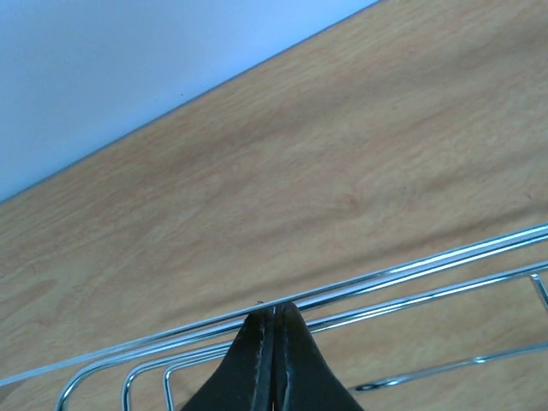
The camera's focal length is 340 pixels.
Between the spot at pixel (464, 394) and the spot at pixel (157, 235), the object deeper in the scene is the spot at pixel (157, 235).
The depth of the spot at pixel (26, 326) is 0.197 meters.
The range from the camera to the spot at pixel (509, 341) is 0.161 meters.
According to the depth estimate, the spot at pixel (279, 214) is 0.194 meters from the camera.
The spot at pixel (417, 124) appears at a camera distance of 0.198 meters.
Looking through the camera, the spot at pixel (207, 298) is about 0.187 meters away.
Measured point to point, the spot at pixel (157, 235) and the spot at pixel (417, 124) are 0.169 meters apart.
